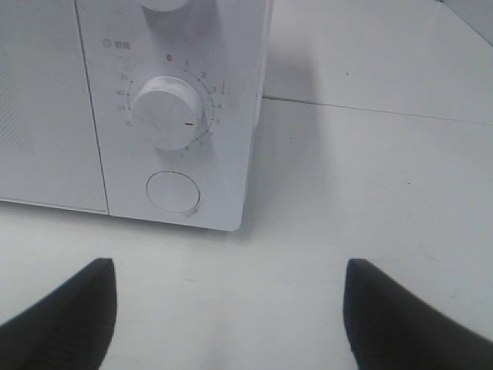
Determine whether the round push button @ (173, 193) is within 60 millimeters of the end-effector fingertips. no
